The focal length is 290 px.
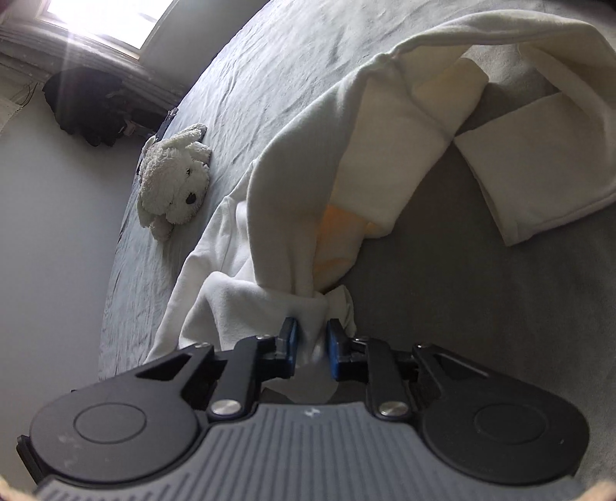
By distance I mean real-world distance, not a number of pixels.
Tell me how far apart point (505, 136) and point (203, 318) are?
22.3 centimetres

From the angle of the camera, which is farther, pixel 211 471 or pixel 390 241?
pixel 390 241

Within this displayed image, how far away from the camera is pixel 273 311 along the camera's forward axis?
0.142 m

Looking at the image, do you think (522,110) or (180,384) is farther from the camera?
(522,110)

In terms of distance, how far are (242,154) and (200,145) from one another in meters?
0.168

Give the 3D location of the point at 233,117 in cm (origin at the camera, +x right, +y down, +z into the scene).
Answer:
(-14.3, -25.9, 48.0)

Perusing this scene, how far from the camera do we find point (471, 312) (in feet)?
0.420

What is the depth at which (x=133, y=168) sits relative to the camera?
1988mm

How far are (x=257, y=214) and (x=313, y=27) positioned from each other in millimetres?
464

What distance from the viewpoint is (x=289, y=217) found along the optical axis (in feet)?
0.409

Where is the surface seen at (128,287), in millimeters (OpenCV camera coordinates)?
(-525, 92, 707)

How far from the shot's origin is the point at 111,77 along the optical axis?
59.86 inches

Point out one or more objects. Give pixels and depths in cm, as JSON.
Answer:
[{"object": "sweatshirt", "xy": [293, 193], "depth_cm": 11.9}, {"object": "sleeve", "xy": [539, 174], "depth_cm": 11.0}]

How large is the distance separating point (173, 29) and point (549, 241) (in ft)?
8.294

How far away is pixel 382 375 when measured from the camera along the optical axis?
7.0 centimetres

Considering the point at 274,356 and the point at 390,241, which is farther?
the point at 390,241

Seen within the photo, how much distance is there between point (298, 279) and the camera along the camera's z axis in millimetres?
141

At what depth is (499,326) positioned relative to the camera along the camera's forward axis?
11.5 centimetres
